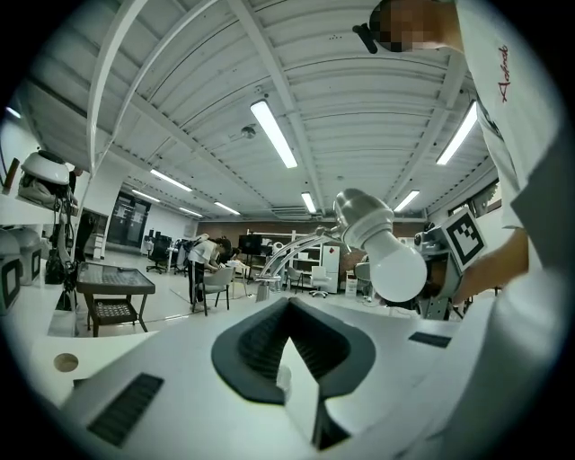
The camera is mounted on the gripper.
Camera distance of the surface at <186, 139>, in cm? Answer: Depth: 185.9 cm.
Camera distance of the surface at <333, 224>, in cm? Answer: Depth: 470.6 cm.
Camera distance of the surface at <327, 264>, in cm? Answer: Depth: 415.1 cm.
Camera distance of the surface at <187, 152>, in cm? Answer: Depth: 230.5 cm.
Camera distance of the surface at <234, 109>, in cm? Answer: Depth: 147.9 cm.
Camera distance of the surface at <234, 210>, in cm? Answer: Depth: 493.4 cm.
